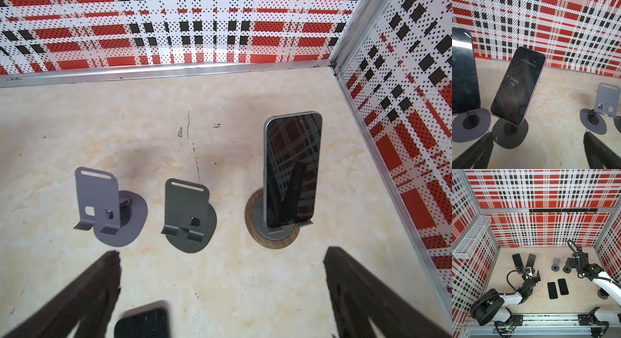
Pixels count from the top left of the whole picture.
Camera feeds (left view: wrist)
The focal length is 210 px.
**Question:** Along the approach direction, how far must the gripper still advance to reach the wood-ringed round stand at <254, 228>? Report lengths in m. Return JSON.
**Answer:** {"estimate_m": 0.190}

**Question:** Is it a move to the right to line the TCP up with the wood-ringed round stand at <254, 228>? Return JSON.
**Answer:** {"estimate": true}

